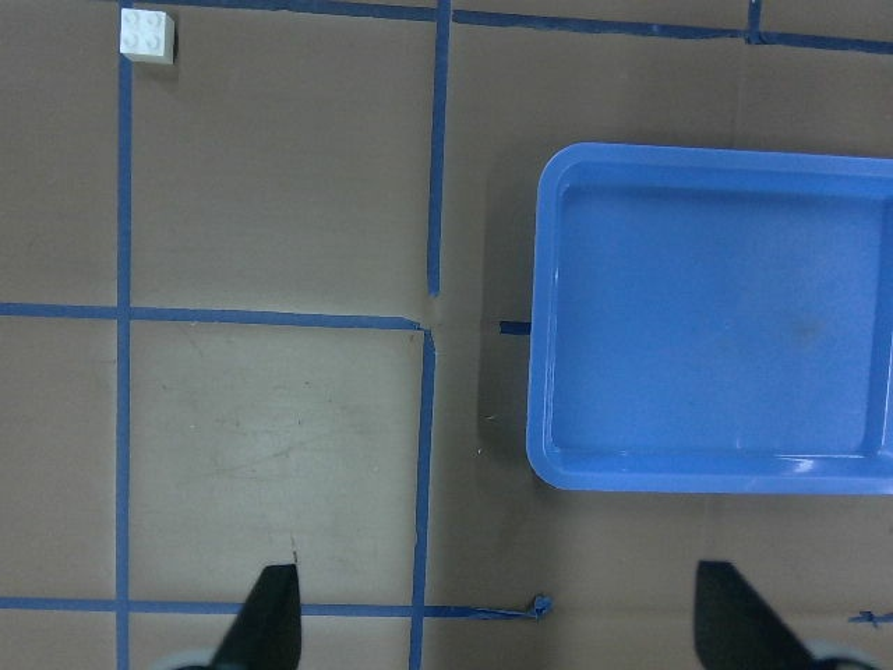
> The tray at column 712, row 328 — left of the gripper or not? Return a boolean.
false
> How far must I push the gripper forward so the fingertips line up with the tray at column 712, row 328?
approx. 0.371 meters
